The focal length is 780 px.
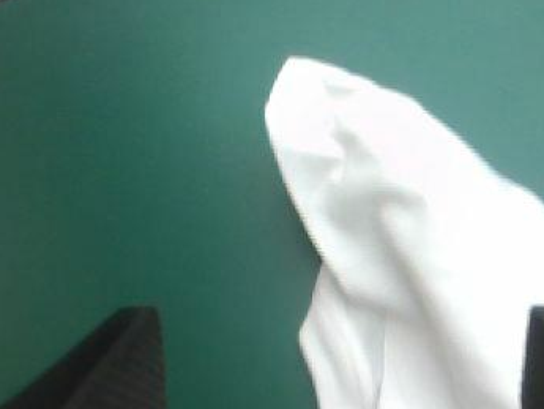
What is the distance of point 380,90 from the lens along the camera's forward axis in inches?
14.34

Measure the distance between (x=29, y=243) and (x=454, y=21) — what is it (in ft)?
0.764

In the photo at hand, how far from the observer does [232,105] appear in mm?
387

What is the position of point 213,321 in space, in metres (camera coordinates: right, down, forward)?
(-0.026, 0.052, 0.357)

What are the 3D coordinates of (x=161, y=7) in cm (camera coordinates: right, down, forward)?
(-5.7, -10.3, 40.9)

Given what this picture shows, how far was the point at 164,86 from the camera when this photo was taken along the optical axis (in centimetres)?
39.4

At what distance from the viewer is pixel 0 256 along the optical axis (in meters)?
0.379

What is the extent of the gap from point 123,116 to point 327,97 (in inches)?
4.09

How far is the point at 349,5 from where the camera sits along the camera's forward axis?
395 mm

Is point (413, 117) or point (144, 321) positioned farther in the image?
point (413, 117)

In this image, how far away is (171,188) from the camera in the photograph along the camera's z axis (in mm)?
378

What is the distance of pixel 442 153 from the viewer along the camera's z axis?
13.47 inches

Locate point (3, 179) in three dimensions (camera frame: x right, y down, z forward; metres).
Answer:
(-0.128, -0.013, 0.391)

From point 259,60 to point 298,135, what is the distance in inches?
2.50

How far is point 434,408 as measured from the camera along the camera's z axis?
0.324 meters

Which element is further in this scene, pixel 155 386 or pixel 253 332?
pixel 253 332

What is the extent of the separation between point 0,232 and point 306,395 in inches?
6.42

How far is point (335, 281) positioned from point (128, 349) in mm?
253

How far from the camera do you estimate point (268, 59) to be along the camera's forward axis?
39.2 cm

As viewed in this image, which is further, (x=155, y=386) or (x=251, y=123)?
(x=251, y=123)

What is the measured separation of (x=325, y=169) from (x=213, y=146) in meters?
0.066
